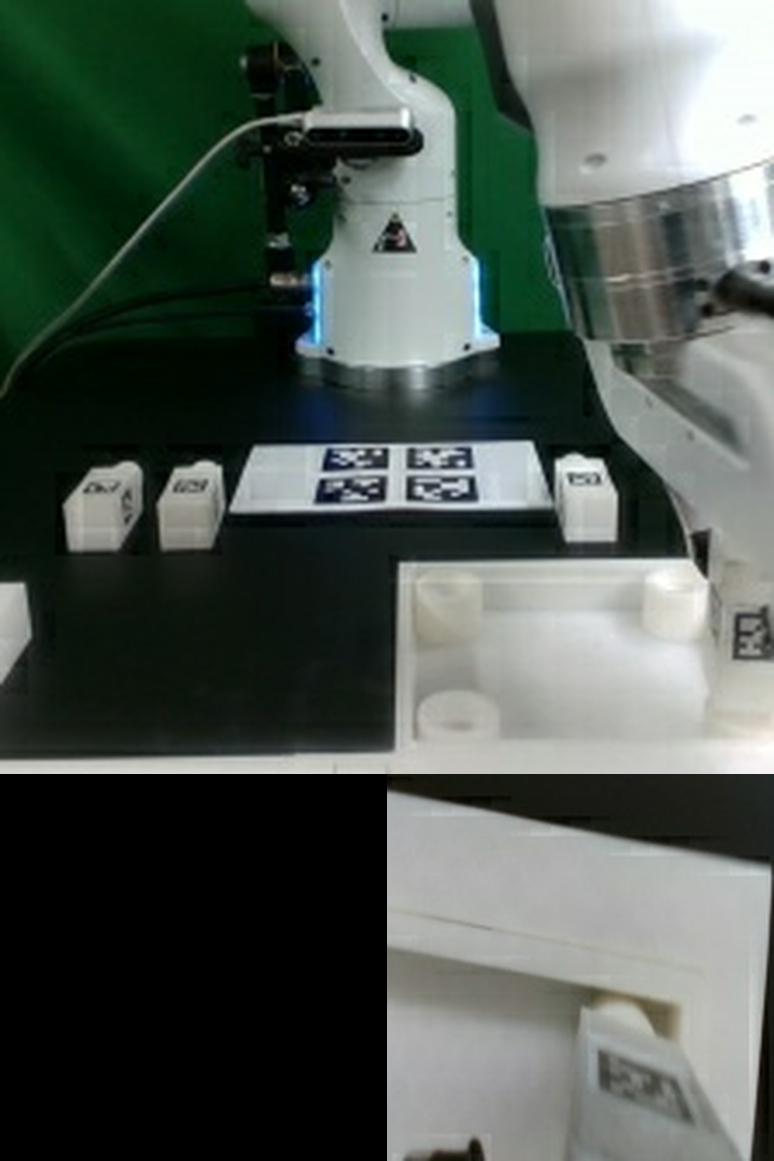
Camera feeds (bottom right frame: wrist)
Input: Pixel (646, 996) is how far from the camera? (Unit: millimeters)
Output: Roughly 126 millimeters
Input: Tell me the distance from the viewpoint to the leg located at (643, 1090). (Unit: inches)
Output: Roughly 3.3 inches
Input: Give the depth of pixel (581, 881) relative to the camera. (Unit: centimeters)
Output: Roughly 12.4 centimeters
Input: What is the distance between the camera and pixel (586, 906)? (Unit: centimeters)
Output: Roughly 12.5 centimeters
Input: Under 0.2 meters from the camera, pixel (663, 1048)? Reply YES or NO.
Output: YES
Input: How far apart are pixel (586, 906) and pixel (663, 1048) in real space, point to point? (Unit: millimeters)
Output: Roughly 35 millimeters
